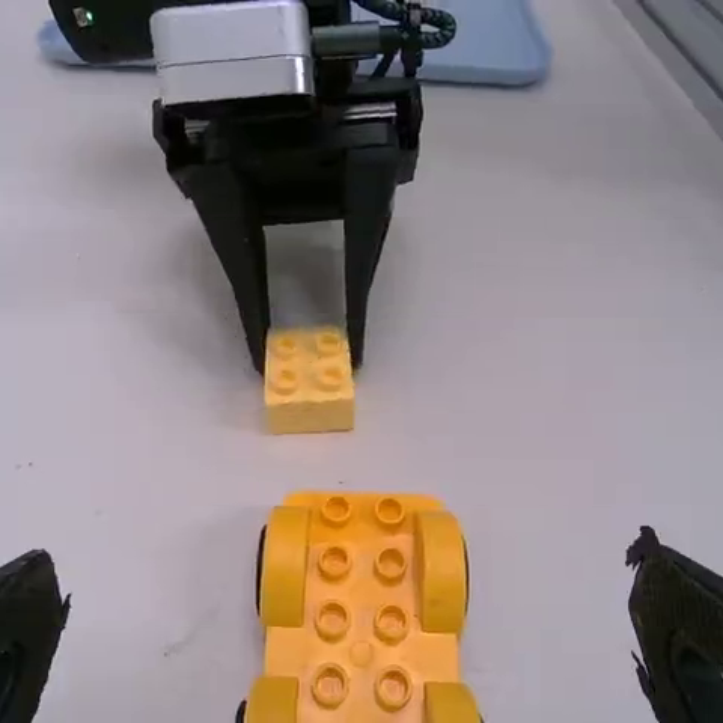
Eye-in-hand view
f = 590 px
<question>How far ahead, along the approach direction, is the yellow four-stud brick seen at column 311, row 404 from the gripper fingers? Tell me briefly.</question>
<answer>11.5cm.</answer>
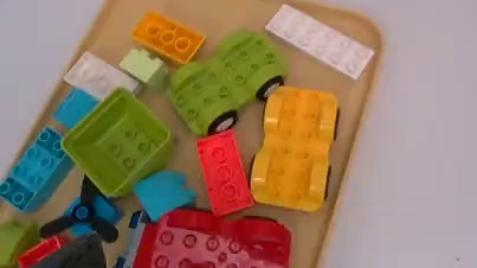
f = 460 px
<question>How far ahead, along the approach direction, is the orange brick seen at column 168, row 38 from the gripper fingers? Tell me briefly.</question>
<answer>31.6cm.</answer>
